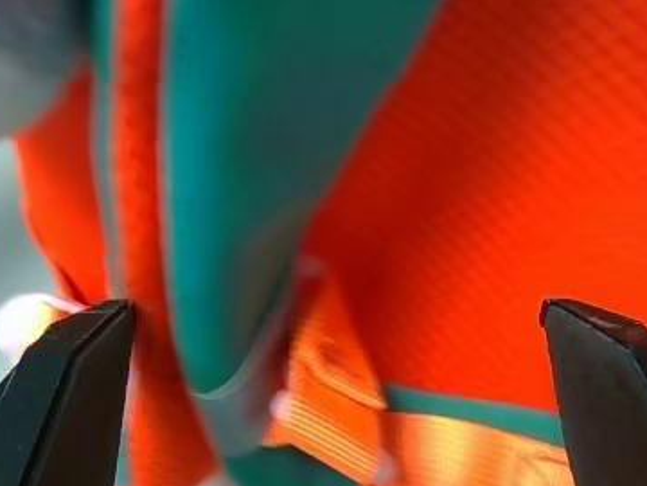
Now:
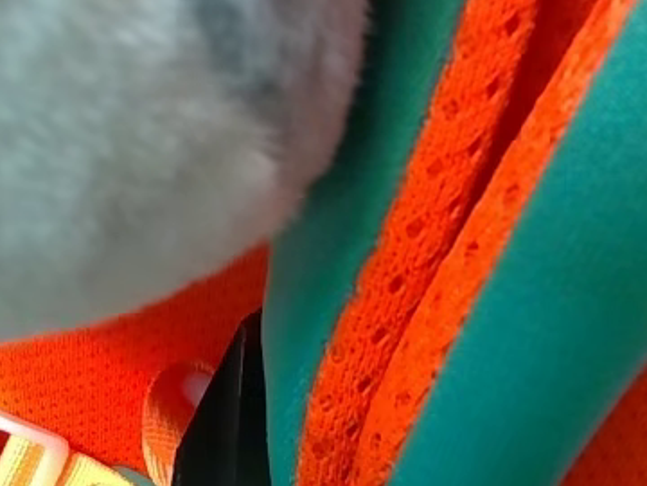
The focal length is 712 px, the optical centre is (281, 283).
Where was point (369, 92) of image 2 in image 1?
moved
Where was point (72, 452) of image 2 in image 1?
out of view
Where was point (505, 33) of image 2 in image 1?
out of view
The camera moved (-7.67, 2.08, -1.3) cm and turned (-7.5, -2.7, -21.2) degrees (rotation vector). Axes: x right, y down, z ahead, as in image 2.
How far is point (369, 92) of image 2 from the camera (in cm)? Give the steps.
Match in image 1: it moved, so can't triangulate
Estimated depth ≈ 6.5 cm
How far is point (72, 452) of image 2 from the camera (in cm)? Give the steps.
Match in image 1: out of view, so can't triangulate
Estimated depth ≈ 14.4 cm
